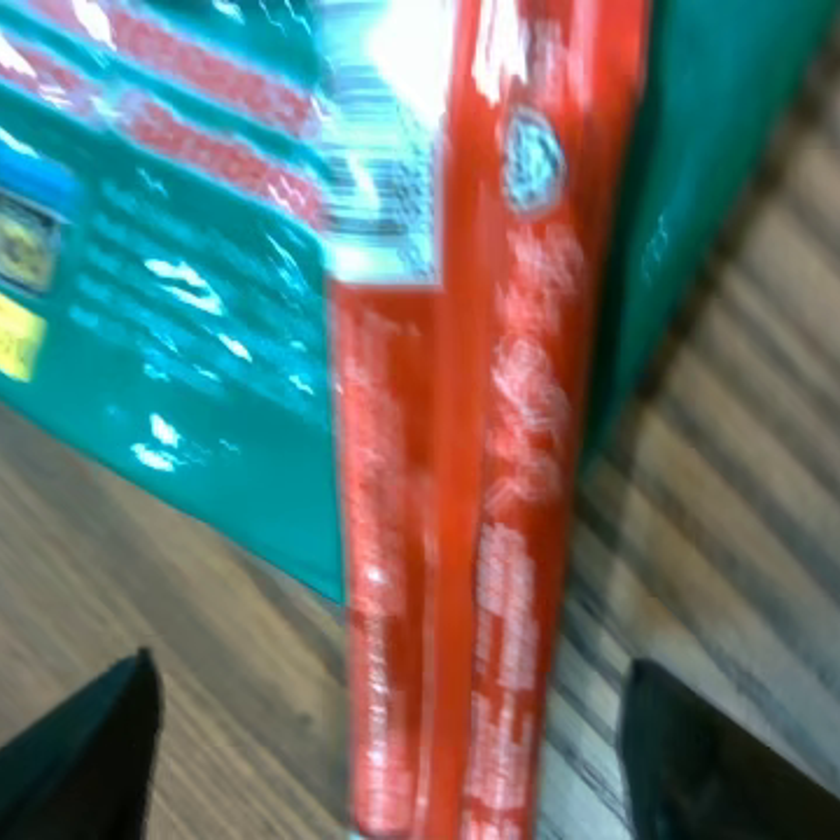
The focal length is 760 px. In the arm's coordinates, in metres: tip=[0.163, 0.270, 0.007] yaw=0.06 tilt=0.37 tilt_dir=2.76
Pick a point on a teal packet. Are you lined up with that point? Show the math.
Teal packet: at (40, 173)
Going straight down, the gripper lands at: (390, 692)
Error right in the image: about -0.057 m
Error up in the image: about 0.064 m
Image right, in the arm's axes = (cos(yaw), sin(yaw)) = (cos(0.06), sin(0.06)) = (0.998, 0.060)
Image up, in the arm's axes = (-sin(yaw), cos(yaw)) = (-0.060, 0.998)
Move = error right * image right + error up * image up = -0.057 * (0.998, 0.060) + 0.064 * (-0.060, 0.998) = (-0.061, 0.060) m
New position = tip + move = (0.163, 0.270) + (-0.061, 0.060) = (0.102, 0.330) m
Distance to move = sqrt((-0.061)^2 + 0.060^2) = 0.086 m
Lined up (within 0.02 m)? 0.086 >= 0.02, so no
